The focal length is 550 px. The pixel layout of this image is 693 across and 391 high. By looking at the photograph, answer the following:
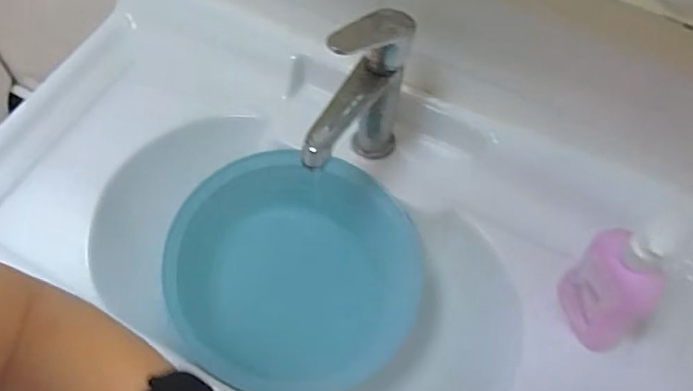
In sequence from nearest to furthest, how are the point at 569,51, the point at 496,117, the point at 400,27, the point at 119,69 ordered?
the point at 400,27, the point at 569,51, the point at 496,117, the point at 119,69

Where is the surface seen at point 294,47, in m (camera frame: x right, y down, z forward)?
(-0.066, -0.182, 0.695)

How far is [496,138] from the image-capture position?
66.2 centimetres

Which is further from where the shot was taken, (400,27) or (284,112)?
(284,112)

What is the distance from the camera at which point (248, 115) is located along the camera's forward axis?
2.320 ft

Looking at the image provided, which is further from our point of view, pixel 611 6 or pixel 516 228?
pixel 516 228

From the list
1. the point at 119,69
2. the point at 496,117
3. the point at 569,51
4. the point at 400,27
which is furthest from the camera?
the point at 119,69

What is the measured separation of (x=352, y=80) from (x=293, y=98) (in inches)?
6.39

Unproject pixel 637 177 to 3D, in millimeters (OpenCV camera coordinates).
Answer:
(305, -17, 615)

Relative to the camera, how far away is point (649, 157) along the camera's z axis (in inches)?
23.70

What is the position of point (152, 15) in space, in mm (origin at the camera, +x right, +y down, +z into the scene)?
(-256, -235, 725)

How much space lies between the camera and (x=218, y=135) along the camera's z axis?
70.7 cm

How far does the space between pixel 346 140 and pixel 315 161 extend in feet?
0.60

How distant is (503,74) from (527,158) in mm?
101

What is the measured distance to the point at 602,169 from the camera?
2.057 feet

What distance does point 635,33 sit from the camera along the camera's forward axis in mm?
551

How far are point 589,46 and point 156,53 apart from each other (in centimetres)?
51.0

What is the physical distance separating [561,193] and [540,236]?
0.177 feet

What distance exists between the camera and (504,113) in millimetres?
646

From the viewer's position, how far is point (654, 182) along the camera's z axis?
609 millimetres

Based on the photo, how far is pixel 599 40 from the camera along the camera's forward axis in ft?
1.86

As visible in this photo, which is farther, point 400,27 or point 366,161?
point 366,161

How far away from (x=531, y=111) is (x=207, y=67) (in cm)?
39.9
